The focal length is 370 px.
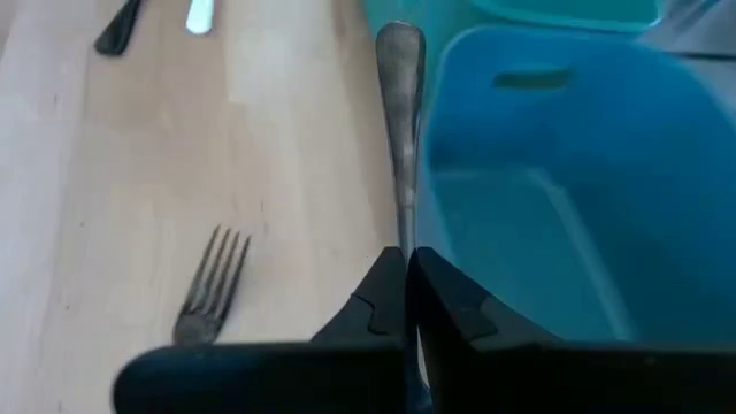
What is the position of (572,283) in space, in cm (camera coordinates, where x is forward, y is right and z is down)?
(27.4, 15.1, 5.7)

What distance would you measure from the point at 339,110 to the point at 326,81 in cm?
3.2

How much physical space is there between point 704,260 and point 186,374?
0.979 feet

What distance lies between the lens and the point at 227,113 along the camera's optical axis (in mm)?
270

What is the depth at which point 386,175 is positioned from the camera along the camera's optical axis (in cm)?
28.0

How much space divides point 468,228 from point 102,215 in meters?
0.235

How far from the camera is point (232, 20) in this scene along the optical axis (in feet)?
1.031

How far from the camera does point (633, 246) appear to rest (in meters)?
0.267

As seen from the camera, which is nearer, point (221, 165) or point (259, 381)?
point (259, 381)

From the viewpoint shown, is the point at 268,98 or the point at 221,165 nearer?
the point at 221,165

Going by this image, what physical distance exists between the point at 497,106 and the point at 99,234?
10.12 inches

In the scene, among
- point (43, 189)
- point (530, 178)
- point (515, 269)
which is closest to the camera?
point (43, 189)

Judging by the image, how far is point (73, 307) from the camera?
7.52 inches

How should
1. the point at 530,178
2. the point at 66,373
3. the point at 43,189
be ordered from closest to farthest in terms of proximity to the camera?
the point at 66,373 → the point at 43,189 → the point at 530,178

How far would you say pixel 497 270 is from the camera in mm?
263

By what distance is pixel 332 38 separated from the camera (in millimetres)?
334

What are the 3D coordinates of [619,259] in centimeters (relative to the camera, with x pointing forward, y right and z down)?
(27.4, 18.7, 3.9)

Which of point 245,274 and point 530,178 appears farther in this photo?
point 530,178

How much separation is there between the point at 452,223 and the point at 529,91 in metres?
0.103

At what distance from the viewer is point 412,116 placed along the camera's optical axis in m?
0.108

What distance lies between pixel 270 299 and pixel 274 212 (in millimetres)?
57

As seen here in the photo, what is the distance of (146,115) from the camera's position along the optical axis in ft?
0.828

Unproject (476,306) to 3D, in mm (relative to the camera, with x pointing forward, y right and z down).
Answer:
(71, 21, 19)
